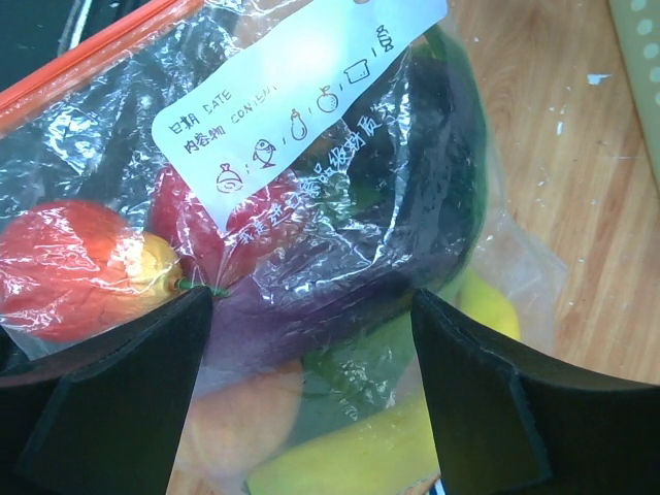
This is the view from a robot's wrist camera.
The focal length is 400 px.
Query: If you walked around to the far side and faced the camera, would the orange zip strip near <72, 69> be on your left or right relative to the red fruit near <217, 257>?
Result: right
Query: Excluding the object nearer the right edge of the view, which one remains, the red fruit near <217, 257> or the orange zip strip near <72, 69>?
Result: the orange zip strip
